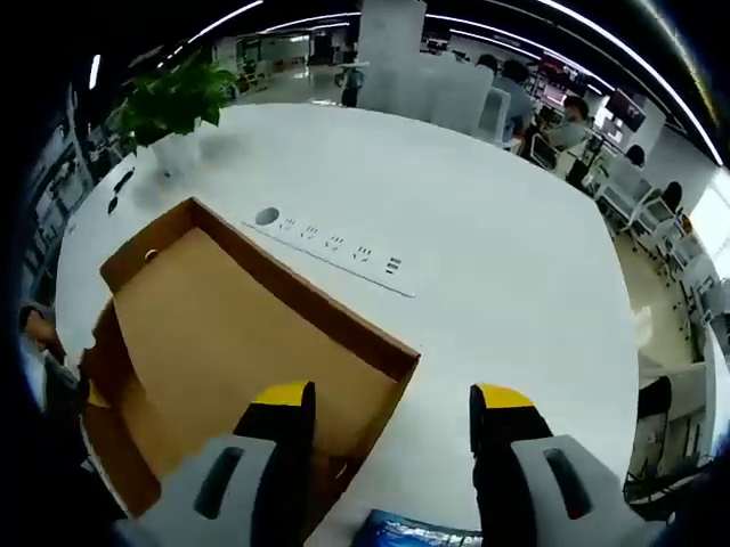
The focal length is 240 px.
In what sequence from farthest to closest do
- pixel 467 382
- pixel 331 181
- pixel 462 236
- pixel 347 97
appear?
1. pixel 347 97
2. pixel 331 181
3. pixel 462 236
4. pixel 467 382

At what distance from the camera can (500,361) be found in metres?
0.237

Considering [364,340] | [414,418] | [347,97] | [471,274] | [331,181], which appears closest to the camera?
[364,340]

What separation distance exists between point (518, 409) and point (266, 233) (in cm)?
34.8

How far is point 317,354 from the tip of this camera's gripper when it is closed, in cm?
6.6

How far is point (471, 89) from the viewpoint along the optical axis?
58.1cm

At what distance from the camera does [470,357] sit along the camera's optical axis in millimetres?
239

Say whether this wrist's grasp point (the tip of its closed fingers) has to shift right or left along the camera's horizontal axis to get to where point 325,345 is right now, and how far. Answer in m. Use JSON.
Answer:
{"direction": "left", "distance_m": 0.052}

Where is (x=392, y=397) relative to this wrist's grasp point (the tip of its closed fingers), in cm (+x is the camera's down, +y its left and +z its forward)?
(2.3, 0.4, 1.9)

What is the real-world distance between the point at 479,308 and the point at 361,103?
89.4 cm

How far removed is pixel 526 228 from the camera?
37.2 cm

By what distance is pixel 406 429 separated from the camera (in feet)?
0.638

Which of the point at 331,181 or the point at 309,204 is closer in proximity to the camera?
the point at 309,204

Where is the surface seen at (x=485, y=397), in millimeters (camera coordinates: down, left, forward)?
(50, -44, 87)

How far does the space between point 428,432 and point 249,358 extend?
0.171 metres

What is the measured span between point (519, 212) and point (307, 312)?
1.375ft

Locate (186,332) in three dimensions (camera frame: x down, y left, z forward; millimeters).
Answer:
(44, 160, 146)

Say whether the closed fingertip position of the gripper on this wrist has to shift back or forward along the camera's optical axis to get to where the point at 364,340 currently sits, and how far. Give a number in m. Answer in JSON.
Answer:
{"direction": "forward", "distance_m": 0.028}

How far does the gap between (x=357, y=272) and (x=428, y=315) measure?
3.82 inches

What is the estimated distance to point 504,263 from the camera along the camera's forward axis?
318mm

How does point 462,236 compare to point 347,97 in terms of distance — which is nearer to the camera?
point 462,236

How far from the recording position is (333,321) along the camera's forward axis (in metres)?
0.162

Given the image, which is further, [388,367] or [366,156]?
[366,156]

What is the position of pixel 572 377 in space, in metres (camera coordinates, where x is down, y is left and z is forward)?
(0.130, -0.249, 0.223)

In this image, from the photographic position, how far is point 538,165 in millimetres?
1696

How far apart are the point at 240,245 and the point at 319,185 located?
242 millimetres

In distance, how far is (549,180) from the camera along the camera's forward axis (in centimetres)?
51.5
